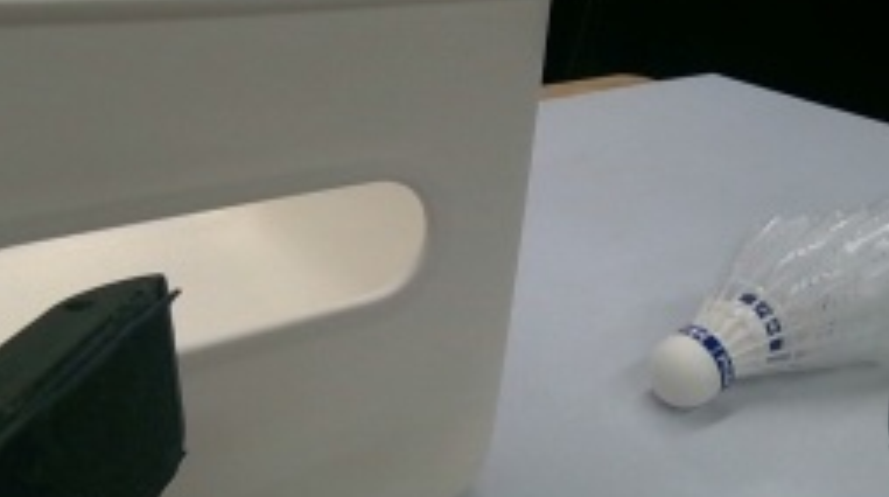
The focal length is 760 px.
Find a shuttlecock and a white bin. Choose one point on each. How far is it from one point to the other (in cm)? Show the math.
Shuttlecock: at (806, 306), depth ≈ 28.0 cm
White bin: at (26, 71), depth ≈ 10.5 cm
Offset across the image ≈ 19.4 cm
Depth offset = 28.0 - 10.5 = 17.5 cm
Distance = √(offset across the image² + depth offset²) = √(19.4² + 17.5²) = 26.1 cm
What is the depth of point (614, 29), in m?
1.500
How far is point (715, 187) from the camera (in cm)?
46.4
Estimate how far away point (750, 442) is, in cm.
25.5
